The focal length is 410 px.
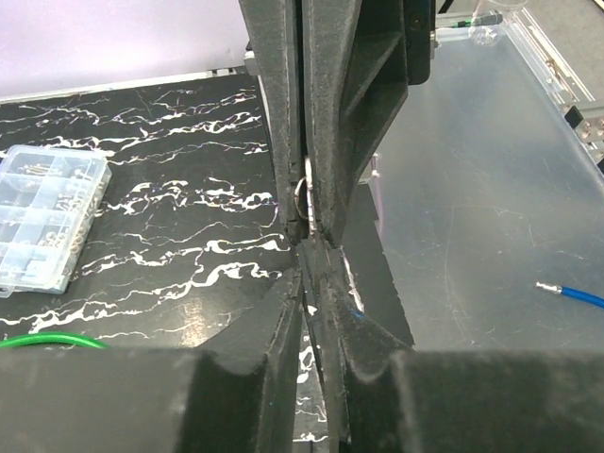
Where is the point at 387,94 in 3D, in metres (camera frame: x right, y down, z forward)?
(0.033, -0.050, 0.155)

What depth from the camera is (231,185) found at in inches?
23.89

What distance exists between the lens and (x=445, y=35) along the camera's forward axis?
794 millimetres

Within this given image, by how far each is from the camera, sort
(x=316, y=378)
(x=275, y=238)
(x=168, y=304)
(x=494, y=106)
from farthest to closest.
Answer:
1. (x=494, y=106)
2. (x=275, y=238)
3. (x=168, y=304)
4. (x=316, y=378)

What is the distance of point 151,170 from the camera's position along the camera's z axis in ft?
2.028

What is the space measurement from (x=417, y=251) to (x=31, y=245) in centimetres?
49.6

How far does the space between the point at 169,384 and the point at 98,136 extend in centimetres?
70.8

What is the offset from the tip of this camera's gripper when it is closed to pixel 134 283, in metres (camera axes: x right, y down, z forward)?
(-0.216, 0.054, 0.377)

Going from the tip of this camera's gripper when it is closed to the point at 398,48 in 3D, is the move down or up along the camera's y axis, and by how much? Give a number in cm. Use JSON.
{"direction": "up", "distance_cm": 8.4}

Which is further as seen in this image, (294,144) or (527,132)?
(527,132)

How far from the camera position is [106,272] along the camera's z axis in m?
0.534

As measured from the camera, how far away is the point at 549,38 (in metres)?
0.799

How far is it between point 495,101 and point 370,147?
0.673 m

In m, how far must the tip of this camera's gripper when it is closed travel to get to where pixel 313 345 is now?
0.360

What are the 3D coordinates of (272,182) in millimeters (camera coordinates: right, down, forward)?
(-44, -65, 611)

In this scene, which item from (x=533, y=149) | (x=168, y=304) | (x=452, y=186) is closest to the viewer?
(x=168, y=304)

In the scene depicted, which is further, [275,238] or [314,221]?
[275,238]

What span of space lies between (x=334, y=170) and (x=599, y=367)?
91 mm

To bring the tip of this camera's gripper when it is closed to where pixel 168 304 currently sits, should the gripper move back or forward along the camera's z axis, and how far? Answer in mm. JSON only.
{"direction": "forward", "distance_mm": 364}

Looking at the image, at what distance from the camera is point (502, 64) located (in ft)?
2.485

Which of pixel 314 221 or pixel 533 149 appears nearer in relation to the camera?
pixel 314 221

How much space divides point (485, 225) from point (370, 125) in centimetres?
49.2

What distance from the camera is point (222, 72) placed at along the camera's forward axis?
0.733m

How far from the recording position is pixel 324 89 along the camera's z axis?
0.114 m

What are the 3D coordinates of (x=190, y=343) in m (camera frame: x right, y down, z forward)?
(-0.133, 0.140, 0.488)

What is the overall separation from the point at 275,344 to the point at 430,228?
52.6 centimetres

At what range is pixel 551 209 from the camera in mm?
592
